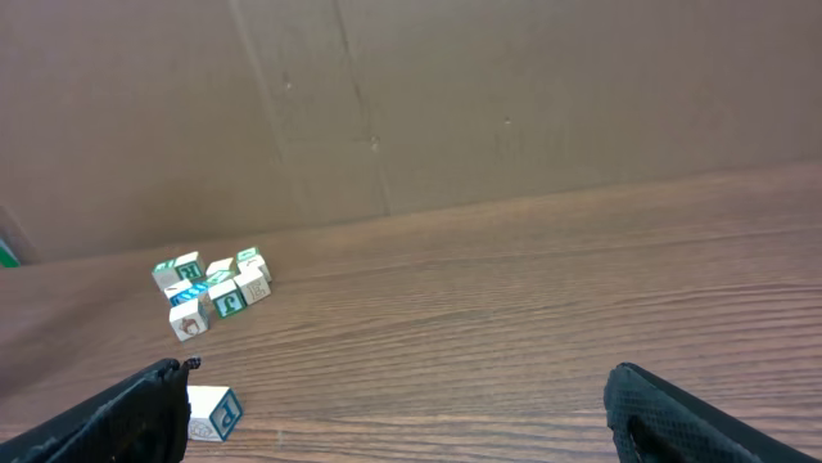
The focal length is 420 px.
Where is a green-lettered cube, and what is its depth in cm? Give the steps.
Location: (224, 293)
Edges: (219, 283), (233, 313)
Apparent size = √((233 - 219)² + (313 - 283)²) = 33 px
Real size ≈ 3.9 cm
Depth = focal length × real size / apparent size = 420 × 3.9 / 33 = 49.6 cm
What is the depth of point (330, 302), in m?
0.470
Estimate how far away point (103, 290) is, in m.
0.638
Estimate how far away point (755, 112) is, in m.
0.509
